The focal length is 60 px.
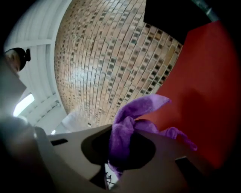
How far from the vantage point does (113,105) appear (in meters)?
0.813

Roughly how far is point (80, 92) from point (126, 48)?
90.6 centimetres

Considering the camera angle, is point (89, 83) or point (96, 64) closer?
point (96, 64)

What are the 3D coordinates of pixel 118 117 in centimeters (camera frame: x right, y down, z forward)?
(-0.2, 4.4, 10.7)

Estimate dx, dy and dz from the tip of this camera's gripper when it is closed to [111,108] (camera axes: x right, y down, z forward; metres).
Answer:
(-0.129, 0.155, 0.755)

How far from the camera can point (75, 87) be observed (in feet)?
2.703

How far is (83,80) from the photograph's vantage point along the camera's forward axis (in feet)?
2.323

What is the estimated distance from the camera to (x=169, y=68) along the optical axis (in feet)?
1.400

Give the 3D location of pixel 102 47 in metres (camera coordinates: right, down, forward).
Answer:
(-0.183, -0.499, 0.465)

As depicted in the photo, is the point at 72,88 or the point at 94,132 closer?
the point at 94,132

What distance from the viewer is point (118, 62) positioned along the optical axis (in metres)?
0.519

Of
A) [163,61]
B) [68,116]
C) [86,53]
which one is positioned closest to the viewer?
[163,61]

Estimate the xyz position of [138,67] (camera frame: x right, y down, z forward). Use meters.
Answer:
(0.183, -0.270, 0.505)

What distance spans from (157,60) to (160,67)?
0.233ft

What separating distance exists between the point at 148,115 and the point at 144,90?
33.8 centimetres

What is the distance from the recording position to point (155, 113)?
27.6cm

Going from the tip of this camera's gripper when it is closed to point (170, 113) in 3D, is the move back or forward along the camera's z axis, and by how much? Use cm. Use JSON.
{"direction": "forward", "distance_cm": 7.8}

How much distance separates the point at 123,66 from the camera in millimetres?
531

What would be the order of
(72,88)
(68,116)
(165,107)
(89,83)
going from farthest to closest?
(68,116)
(72,88)
(89,83)
(165,107)

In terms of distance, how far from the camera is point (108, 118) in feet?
3.350

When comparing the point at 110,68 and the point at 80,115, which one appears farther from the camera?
the point at 80,115

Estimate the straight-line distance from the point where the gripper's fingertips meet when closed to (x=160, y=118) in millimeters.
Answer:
241

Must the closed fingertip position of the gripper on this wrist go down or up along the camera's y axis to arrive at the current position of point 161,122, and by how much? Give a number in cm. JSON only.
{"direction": "down", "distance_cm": 7.1}

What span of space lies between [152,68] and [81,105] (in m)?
1.301

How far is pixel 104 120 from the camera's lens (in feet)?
3.565

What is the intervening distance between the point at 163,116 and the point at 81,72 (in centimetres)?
94.0

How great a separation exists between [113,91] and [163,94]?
53.8cm
